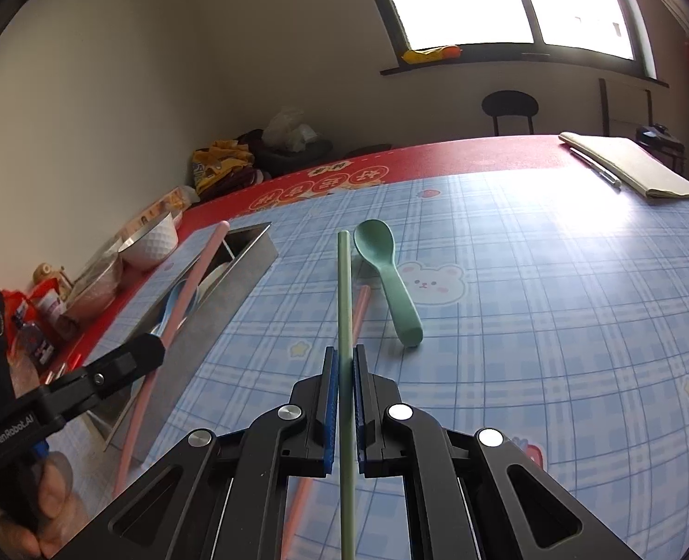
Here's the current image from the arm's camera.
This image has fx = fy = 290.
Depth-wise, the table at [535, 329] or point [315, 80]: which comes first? table at [535, 329]
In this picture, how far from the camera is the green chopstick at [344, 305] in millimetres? 143
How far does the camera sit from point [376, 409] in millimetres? 79
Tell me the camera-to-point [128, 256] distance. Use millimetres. 453
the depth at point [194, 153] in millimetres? 978
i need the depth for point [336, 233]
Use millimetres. 328
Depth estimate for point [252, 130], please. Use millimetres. 1158
